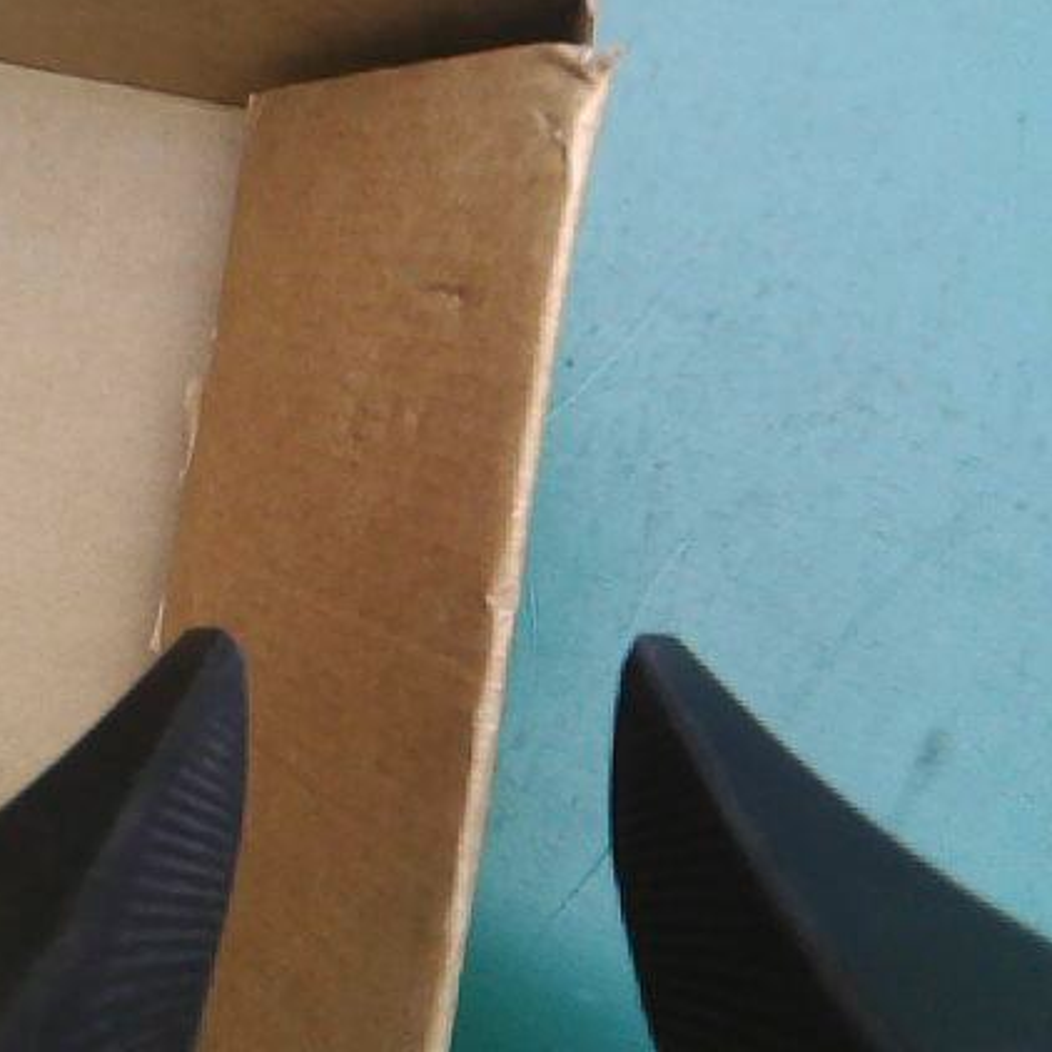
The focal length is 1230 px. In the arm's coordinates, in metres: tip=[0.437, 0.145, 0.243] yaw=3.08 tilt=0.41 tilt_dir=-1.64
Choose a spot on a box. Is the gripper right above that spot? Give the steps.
Box: at (100, 223)
Going straight down, the gripper lands at: (421, 646)
Offset right in the picture: about -0.071 m
Offset up in the picture: about 0.077 m
Picture right, in the arm's axes = (cos(yaw), sin(yaw)) = (cos(3.08), sin(3.08)) = (-0.998, 0.062)
Picture up, in the arm's axes = (-sin(yaw), cos(yaw)) = (-0.062, -0.998)
Move = offset right * picture right + offset up * picture up = -0.071 * (-0.998, 0.062) + 0.077 * (-0.062, -0.998) = (0.066, -0.081) m
New position = tip + move = (0.437, 0.145) + (0.066, -0.081) = (0.503, 0.064) m
Length of the move = sqrt(0.066^2 + (-0.081)^2) = 0.104 m
Lined up (within 0.02 m)? 0.104 >= 0.02, so no
